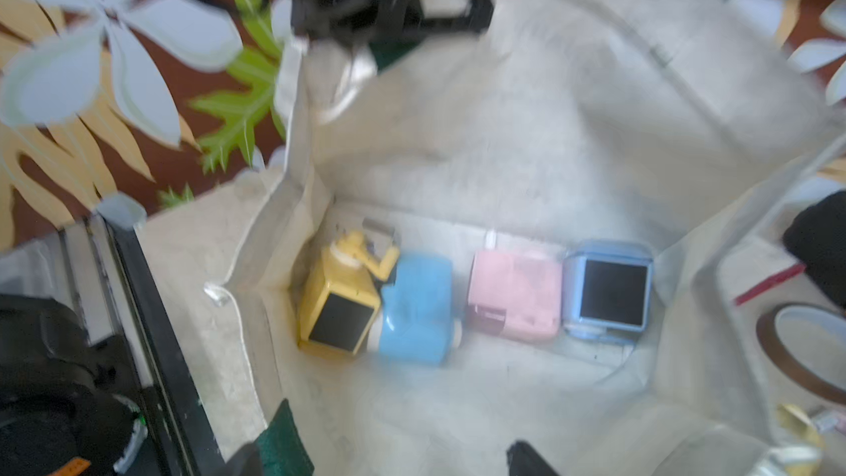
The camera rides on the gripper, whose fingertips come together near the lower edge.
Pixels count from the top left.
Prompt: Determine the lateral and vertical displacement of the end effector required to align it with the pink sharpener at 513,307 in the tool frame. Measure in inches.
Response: To line the gripper up with the pink sharpener at 513,307 in its own frame, it should move 4.3 in right and 2.7 in down.

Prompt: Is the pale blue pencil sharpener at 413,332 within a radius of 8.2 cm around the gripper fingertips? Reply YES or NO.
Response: NO

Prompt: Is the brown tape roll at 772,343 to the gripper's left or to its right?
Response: The answer is right.

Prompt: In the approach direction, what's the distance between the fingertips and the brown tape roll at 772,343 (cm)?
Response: 19.4 cm forward.

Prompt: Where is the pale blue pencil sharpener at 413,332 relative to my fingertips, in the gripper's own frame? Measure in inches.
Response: You'd move 0.9 in right, 2.9 in down and 6.2 in forward.

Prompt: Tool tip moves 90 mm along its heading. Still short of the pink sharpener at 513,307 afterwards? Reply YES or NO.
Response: YES

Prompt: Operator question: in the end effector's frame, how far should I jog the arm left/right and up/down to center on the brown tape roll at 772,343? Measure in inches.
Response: The sideways and vertical offset from the gripper's axis to the brown tape roll at 772,343 is 14.4 in right and 4.3 in down.

